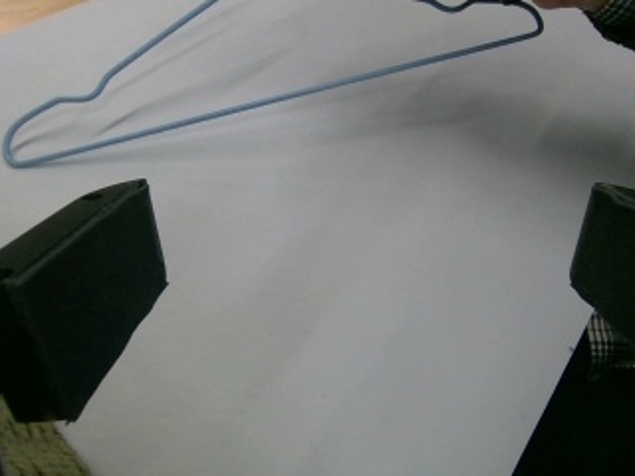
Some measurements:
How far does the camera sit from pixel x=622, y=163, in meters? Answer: About 0.351 meters.
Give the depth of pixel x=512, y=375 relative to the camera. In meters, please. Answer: About 0.245 meters.
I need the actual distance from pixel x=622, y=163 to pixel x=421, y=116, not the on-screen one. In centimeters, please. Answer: About 17.7 centimeters.
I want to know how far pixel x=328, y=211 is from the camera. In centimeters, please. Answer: About 30.2 centimeters.
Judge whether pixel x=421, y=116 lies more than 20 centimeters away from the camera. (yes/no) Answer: Yes.
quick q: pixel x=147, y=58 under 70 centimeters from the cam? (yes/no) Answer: Yes.
